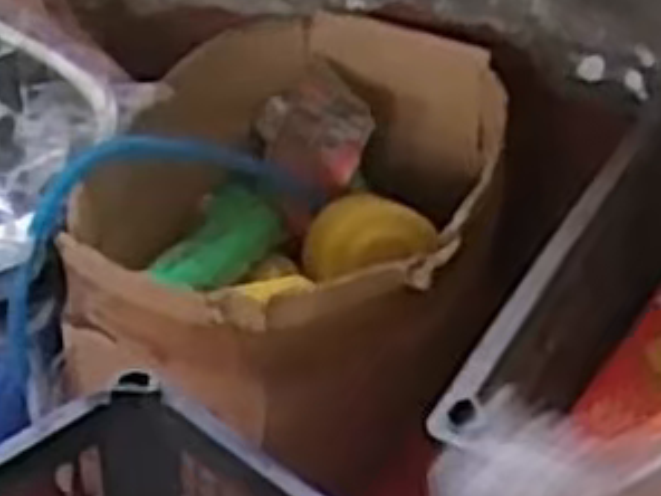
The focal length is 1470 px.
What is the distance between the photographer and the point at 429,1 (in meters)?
1.268

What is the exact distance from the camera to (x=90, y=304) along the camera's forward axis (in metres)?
1.041

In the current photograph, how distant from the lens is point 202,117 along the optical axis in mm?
1305

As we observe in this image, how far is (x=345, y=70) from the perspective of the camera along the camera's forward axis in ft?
4.222

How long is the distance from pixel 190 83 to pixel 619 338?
1.409ft

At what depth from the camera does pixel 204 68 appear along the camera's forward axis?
128.7cm

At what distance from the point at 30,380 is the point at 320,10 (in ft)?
1.407

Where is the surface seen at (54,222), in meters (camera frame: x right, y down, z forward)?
(-0.197, -0.018, 1.039)

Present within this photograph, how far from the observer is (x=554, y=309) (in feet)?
3.474

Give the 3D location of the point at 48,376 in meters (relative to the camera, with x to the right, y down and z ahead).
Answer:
(-0.212, 0.096, 1.087)

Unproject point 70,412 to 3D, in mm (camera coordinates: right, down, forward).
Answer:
(-156, 98, 869)

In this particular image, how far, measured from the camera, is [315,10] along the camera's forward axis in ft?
4.205

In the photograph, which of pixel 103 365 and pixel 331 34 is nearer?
pixel 103 365

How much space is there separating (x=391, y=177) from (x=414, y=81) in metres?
0.091

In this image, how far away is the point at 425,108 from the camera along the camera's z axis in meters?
1.289

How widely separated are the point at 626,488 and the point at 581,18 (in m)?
1.005

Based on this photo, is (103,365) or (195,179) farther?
(195,179)

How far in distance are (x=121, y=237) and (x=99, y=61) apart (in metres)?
0.147

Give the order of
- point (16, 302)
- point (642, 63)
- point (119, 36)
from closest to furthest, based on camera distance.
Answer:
point (16, 302) → point (642, 63) → point (119, 36)

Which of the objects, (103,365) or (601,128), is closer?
(103,365)

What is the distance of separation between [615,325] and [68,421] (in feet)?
1.846

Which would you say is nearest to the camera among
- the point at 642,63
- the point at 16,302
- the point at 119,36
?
the point at 16,302

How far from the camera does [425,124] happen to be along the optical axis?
4.257 feet
